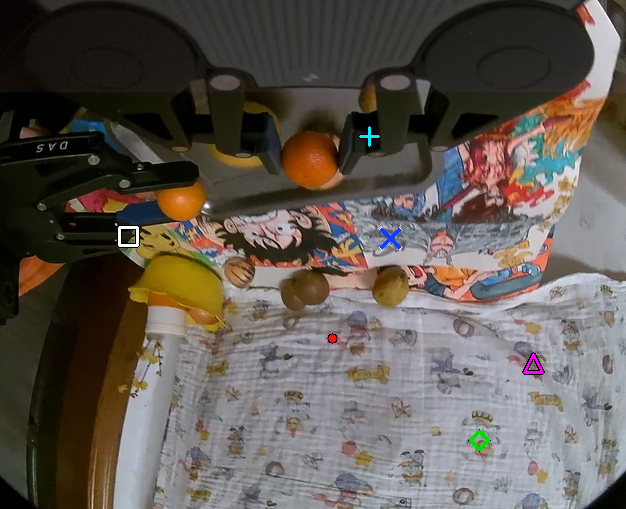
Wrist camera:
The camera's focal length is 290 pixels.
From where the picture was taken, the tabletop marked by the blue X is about 36.6 cm away.
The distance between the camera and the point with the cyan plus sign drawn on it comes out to 10.4 cm.
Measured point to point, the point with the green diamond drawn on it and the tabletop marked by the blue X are 34.8 cm apart.
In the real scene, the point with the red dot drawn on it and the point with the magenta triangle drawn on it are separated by 36.0 cm, point to point.
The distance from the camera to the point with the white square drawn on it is 19.5 cm.
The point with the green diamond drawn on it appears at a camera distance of 29.9 cm.
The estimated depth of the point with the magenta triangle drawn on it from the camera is 33.0 cm.
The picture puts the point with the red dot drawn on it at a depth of 48.6 cm.
